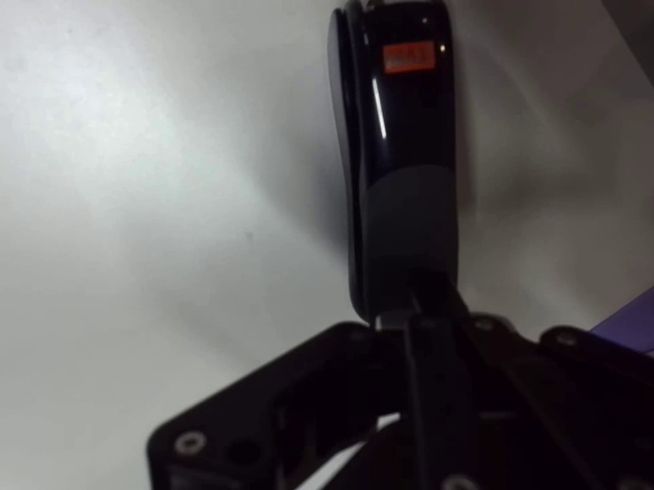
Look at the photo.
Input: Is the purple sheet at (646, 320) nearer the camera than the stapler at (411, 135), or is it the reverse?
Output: the stapler
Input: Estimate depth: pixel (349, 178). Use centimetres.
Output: approx. 16.2 centimetres
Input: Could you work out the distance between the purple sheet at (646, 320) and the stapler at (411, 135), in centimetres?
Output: approx. 17.3 centimetres
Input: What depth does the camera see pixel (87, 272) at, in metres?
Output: approx. 0.204 metres
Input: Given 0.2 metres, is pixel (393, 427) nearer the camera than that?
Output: yes
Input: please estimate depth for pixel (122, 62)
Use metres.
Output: approx. 0.175 metres
